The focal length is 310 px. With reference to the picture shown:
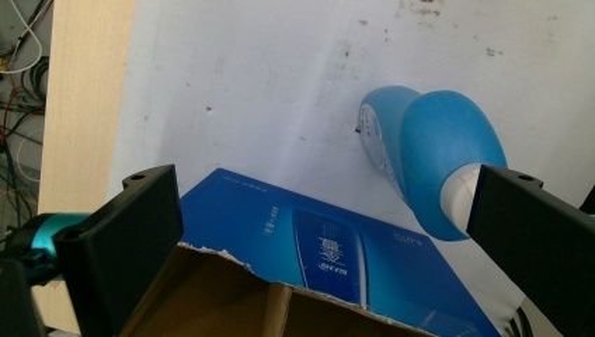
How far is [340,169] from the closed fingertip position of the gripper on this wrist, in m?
0.216

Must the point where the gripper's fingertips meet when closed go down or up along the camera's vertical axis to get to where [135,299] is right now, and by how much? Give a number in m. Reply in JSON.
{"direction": "down", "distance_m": 0.024}

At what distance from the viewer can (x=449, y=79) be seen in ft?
0.982

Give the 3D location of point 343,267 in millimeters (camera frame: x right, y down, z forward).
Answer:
(32, 70, 215)

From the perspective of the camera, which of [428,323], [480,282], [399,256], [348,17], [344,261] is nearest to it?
[428,323]

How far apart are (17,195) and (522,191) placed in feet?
5.090

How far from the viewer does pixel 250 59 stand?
302 mm

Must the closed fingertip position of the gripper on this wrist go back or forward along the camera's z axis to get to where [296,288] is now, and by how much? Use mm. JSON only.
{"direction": "forward", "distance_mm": 63}

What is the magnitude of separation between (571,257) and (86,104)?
1.348 ft

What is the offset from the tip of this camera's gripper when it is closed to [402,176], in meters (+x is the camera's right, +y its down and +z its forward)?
(0.049, -0.003, 0.057)

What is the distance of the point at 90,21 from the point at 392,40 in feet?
1.013

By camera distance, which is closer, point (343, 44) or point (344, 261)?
point (344, 261)

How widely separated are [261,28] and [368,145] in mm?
152

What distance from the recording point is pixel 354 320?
1.013ft

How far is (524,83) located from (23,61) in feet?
4.523

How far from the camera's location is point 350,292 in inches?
7.44

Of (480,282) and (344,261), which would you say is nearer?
(344,261)

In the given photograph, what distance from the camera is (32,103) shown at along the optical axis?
105.0cm

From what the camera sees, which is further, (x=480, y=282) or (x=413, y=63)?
(x=480, y=282)

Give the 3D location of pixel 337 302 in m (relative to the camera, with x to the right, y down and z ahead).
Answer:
(0.023, 0.079, 0.179)

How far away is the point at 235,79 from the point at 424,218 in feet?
0.746

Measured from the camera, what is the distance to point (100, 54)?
322mm

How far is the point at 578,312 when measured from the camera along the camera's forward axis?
0.213ft

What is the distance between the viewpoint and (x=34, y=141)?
3.564 ft

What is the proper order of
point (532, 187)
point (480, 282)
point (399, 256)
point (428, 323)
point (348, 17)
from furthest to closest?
point (480, 282) → point (348, 17) → point (399, 256) → point (428, 323) → point (532, 187)

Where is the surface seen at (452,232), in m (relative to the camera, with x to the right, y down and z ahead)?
(0.080, 0.033, 0.157)

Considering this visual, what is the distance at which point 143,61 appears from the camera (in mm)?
307
